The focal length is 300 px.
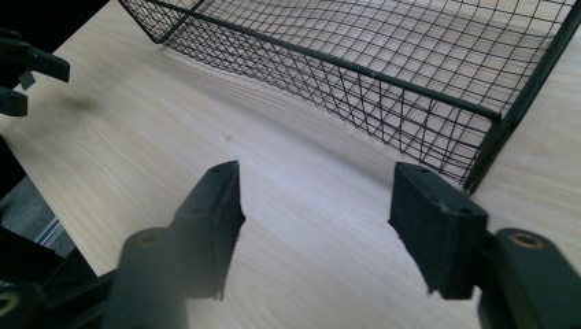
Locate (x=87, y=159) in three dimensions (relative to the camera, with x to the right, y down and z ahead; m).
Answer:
(-0.212, -0.005, 0.308)

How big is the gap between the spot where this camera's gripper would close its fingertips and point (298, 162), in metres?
0.114

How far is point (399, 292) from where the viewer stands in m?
0.165

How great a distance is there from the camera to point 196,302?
0.198m

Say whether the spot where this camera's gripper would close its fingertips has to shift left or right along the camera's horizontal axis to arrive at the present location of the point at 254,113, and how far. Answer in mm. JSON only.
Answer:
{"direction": "left", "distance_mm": 40}

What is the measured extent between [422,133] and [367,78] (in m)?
0.066

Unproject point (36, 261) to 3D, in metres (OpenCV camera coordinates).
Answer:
(-0.391, 0.150, 0.456)

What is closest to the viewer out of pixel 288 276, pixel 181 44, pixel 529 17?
pixel 288 276

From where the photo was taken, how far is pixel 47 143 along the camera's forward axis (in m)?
0.345

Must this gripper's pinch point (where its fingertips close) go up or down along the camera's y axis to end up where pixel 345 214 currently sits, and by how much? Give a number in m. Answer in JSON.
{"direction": "down", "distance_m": 0.026}

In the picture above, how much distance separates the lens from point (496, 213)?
169 millimetres

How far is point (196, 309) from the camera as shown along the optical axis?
0.645 feet

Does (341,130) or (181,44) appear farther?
(181,44)

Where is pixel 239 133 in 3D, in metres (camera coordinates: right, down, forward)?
(-0.044, -0.026, 0.258)

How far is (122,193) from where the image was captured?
0.880ft

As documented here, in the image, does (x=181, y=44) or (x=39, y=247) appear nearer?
(x=181, y=44)

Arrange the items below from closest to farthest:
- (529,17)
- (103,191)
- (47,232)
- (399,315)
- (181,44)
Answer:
(399,315), (529,17), (103,191), (181,44), (47,232)

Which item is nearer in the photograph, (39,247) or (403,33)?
(403,33)

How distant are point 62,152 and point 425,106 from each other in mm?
368

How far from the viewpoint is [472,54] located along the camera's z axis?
0.221 m

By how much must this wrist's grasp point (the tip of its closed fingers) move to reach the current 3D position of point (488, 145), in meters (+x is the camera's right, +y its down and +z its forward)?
(0.080, -0.015, 0.020)

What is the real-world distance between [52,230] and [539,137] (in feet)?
4.748

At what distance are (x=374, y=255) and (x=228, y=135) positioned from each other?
0.156 metres

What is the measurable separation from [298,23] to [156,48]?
0.185m

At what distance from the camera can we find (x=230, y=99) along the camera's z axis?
0.282 m

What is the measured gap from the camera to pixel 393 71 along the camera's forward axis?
0.777 feet

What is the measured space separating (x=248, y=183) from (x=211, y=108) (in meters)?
0.095
